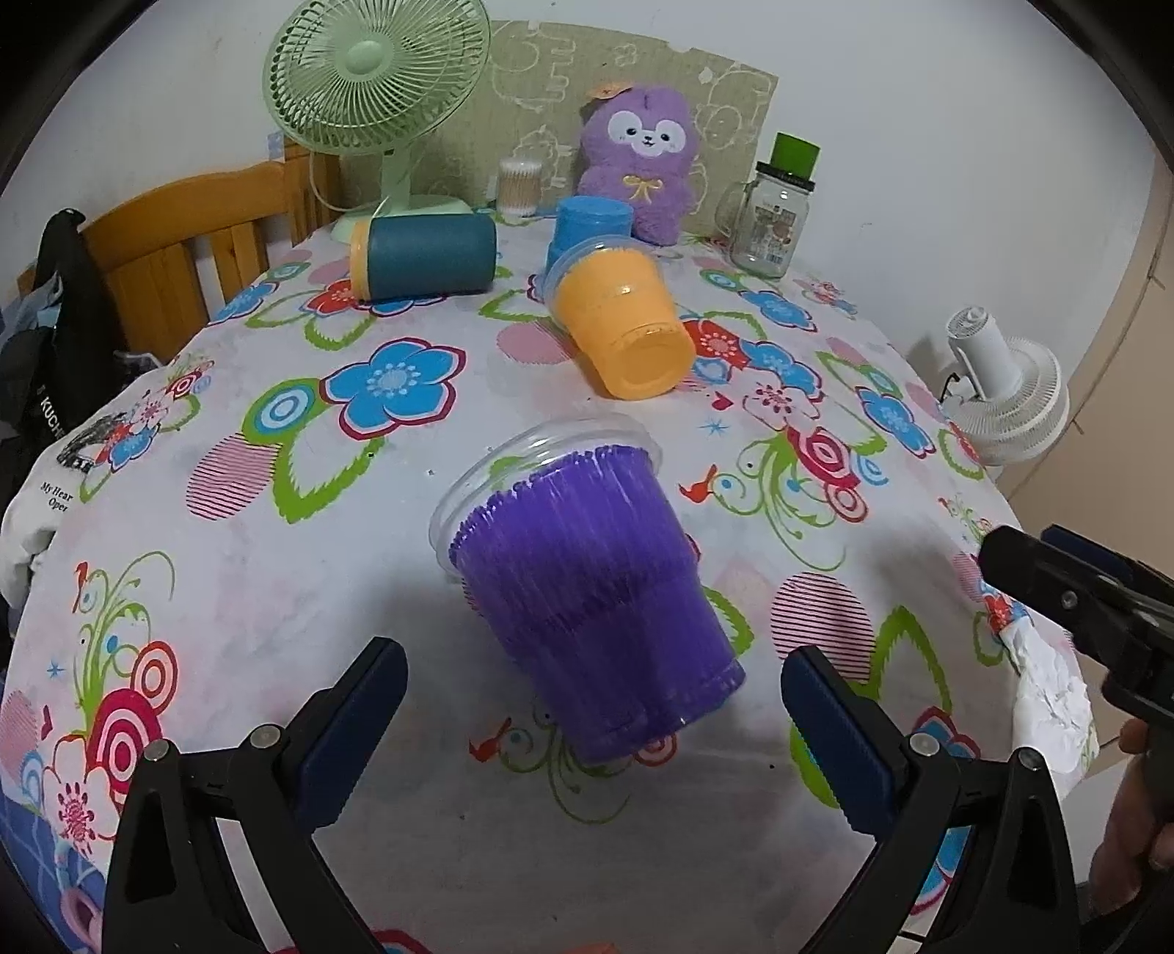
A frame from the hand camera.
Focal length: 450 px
The true width of the purple cup at (x=564, y=538) is 0.056 m.
Measured from the camera, the closer of the purple plush toy at (x=642, y=137) and the orange cup at (x=605, y=289) is the orange cup.
The camera's distance to the blue cup at (x=580, y=216) comes out to 0.253 m.
A string stretched from the blue cup at (x=580, y=216) to the purple cup at (x=564, y=538) would measure 0.251 m.
